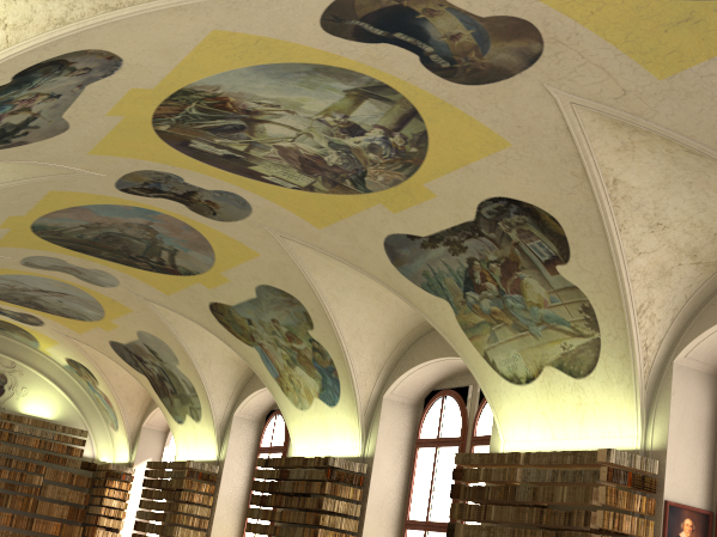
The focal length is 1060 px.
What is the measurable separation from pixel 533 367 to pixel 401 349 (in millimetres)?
5068

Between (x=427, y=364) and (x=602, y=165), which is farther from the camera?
(x=427, y=364)

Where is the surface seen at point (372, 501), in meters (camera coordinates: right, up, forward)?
(0.28, -4.68, 21.46)

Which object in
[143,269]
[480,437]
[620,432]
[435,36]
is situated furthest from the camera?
[143,269]

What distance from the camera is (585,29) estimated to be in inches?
444

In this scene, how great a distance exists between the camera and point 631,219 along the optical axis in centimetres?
1408

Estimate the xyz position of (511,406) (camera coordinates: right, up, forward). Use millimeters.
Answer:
(2497, -2255, 17714)

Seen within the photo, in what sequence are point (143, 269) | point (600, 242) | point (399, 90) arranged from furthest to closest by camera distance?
point (143, 269) > point (600, 242) > point (399, 90)

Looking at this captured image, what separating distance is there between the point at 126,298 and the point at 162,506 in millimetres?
6212

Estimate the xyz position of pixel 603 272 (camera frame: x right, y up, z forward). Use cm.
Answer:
(333, -5, 1482)

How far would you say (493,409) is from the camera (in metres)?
18.1

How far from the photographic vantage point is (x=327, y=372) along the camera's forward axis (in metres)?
22.5

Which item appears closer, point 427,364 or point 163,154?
point 163,154

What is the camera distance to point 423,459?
71.3 feet

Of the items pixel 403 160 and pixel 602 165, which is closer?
pixel 602 165

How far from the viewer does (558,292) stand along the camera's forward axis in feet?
51.7

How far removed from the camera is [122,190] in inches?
737

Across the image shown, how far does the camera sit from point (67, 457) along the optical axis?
118ft

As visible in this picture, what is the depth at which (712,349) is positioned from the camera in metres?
15.3

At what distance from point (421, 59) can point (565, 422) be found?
6781 millimetres

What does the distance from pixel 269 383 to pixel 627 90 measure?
578 inches

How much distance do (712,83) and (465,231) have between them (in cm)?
539

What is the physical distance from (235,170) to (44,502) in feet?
70.8
